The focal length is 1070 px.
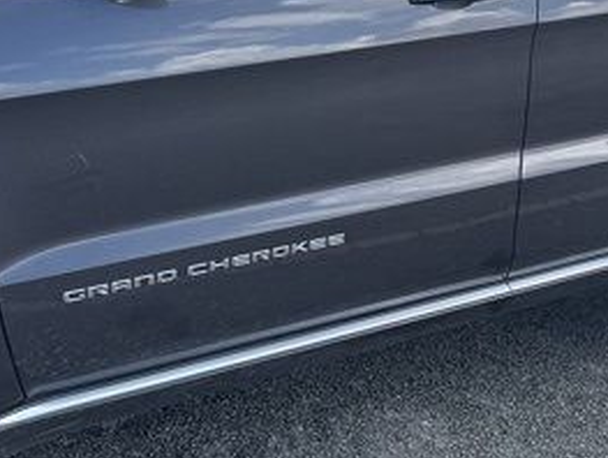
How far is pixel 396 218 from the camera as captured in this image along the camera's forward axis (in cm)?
243

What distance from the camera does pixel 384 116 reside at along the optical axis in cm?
232

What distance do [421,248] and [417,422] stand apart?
0.65 meters

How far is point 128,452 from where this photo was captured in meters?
2.82

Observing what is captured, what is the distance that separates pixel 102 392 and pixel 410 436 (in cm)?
95

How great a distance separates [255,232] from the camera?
2267mm

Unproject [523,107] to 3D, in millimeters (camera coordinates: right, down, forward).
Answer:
(517, -285, 2486)

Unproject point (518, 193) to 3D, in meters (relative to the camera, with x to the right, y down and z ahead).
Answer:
(0.52, -0.09, 2.57)

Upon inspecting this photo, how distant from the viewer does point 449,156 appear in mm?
2449

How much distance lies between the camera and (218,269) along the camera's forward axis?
2.26 meters

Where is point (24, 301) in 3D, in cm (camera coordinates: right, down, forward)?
(-53, 13, 212)

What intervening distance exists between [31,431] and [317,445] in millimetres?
849

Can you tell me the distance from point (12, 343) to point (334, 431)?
104 cm

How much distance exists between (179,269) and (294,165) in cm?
32

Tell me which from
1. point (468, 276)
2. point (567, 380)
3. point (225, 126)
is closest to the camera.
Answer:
point (225, 126)

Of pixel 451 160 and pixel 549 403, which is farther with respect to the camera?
pixel 549 403

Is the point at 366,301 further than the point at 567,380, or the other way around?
the point at 567,380

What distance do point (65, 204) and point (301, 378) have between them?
1.24 meters

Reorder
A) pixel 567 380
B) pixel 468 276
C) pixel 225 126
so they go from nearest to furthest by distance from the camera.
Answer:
pixel 225 126 < pixel 468 276 < pixel 567 380

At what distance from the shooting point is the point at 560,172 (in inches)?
103

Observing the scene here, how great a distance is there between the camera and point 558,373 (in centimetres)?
319

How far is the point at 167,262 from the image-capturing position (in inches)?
86.7

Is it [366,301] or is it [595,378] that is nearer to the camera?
[366,301]
